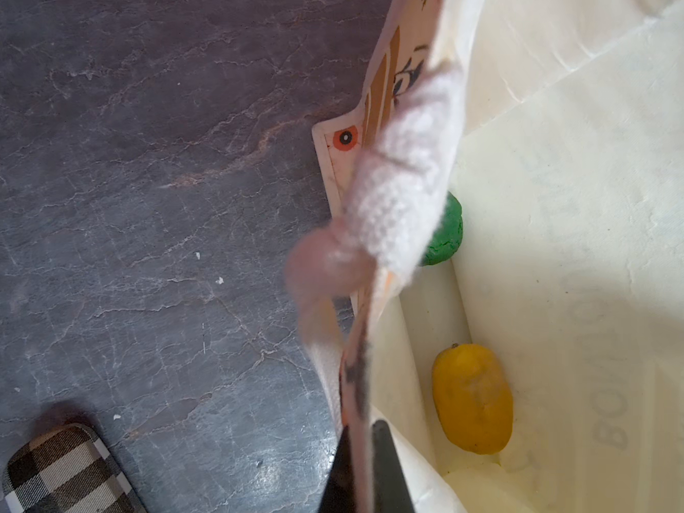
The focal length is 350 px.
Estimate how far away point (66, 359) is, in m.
0.296
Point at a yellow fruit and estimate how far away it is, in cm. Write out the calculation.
Location: (472, 393)
Edge pixels: (436, 409), (509, 390)
Span in pixels = √((509 − 436)² + (409 − 390)²) = 75 px
Physical span ≈ 6.1 cm
Depth = focal length × physical span / span in pixels = 350 × 6.1 / 75 = 28.5 cm
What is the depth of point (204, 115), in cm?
32.4
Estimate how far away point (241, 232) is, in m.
0.320
